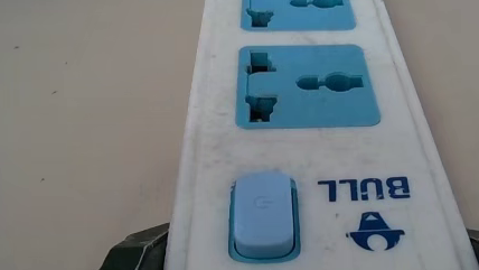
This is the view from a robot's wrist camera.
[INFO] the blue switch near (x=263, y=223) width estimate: 1.1 centimetres
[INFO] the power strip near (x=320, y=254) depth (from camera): 7.5 centimetres
